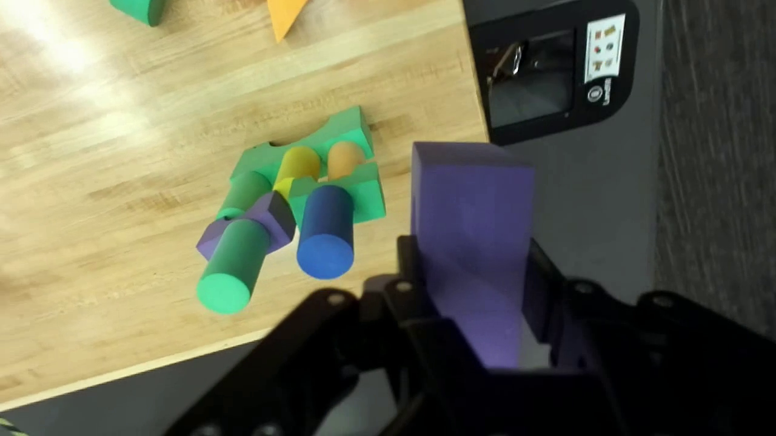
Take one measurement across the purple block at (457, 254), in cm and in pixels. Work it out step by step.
Real size ~ 3.7 cm
Endpoints: (421, 253), (526, 256)
Apparent size = sqrt((526 - 421)**2 + (256 - 253)**2) = 105 px
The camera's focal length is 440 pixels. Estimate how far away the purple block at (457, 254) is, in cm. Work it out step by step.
Distance = focal length * real size / apparent size = 440 * 3.7 / 105 = 15.5 cm
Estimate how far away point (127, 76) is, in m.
0.480
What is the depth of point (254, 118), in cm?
51.5
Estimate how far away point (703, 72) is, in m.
1.548
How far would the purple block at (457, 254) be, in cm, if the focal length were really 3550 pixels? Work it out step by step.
Distance = focal length * real size / apparent size = 3550 * 3.7 / 105 = 125.1 cm
